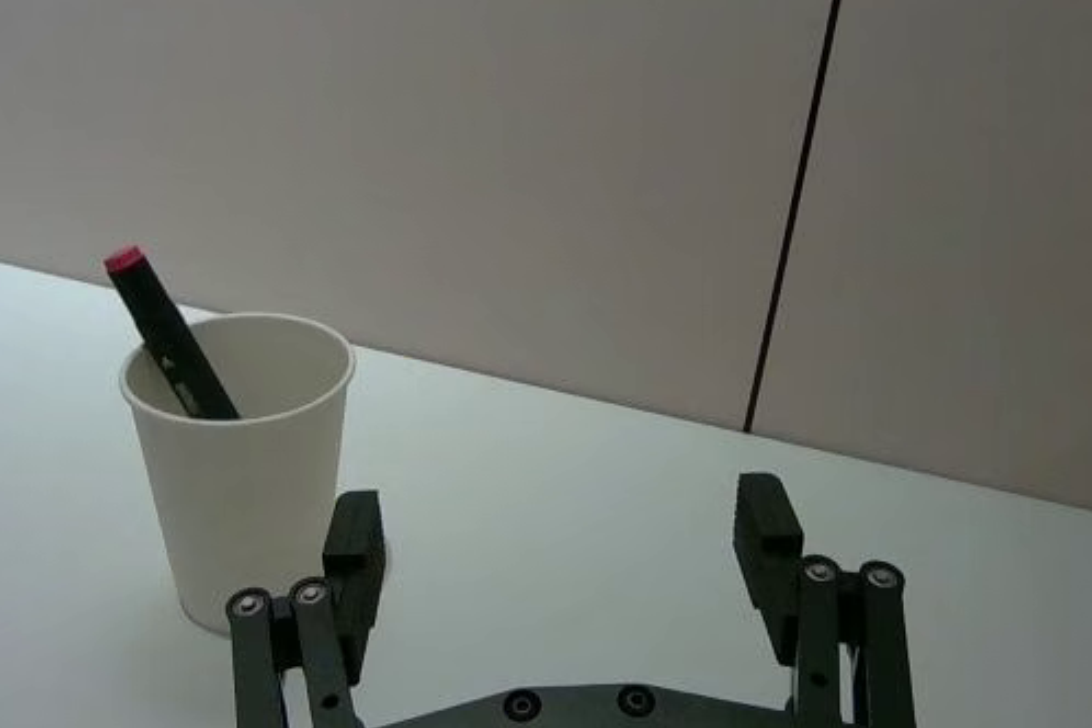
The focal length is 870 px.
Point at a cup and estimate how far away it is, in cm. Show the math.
Position in the image: (240, 474)
Edges: (151, 495), (341, 442)
Apparent size = √((341 − 151)² + (495 − 442)²) = 197 px
Physical size ≈ 7.2 cm
Distance from the camera = focal length × physical size ÷ apparent size = 870 × 7.2 ÷ 197 = 31.8 cm
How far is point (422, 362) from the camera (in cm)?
57.0
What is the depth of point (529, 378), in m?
0.56
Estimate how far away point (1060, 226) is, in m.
0.43
